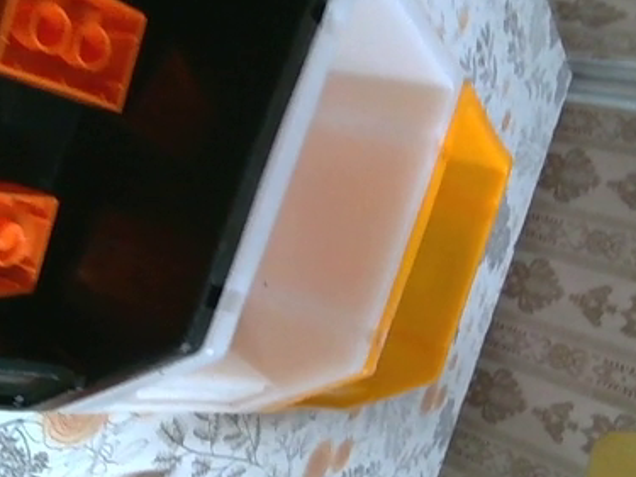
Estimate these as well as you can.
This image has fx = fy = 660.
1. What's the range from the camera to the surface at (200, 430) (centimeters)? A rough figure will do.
The surface at (200, 430) sits about 34 centimeters away.
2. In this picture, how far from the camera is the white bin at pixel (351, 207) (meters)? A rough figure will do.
Estimated at 0.30 meters.
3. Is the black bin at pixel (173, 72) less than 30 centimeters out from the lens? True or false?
True.
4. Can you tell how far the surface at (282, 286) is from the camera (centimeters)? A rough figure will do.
31 centimeters, roughly.
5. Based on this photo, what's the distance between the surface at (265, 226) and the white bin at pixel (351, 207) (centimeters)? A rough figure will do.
That's roughly 11 centimeters.
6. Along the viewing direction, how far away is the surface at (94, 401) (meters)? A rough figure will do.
Depth: 0.21 meters.
